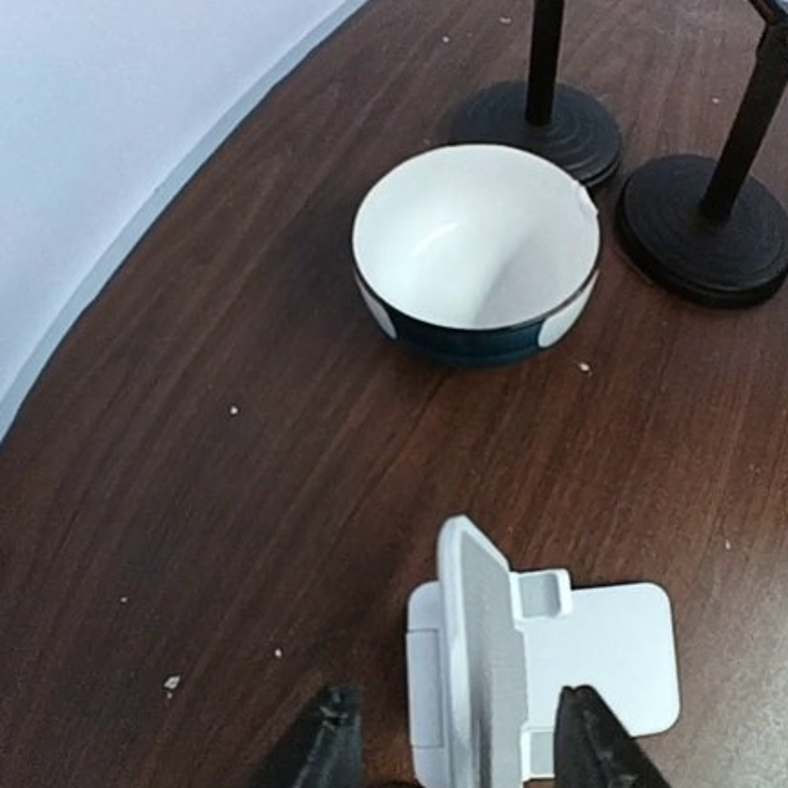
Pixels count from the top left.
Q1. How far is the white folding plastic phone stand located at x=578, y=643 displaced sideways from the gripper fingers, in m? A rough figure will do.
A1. Best guess: 0.05m to the right.

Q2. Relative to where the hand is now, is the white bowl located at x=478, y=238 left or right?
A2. Confirmed: right.

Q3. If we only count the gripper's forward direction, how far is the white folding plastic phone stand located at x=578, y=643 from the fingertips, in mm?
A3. The white folding plastic phone stand located at x=578, y=643: 113mm.

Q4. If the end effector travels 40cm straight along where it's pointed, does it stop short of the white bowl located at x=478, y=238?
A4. no

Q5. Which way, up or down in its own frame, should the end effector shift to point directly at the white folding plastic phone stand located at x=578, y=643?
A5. For pointing at the white folding plastic phone stand located at x=578, y=643, the required vertical shift in the tool frame is down.

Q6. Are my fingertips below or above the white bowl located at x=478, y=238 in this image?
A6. The fingertips appear below the white bowl located at x=478, y=238 in the image.

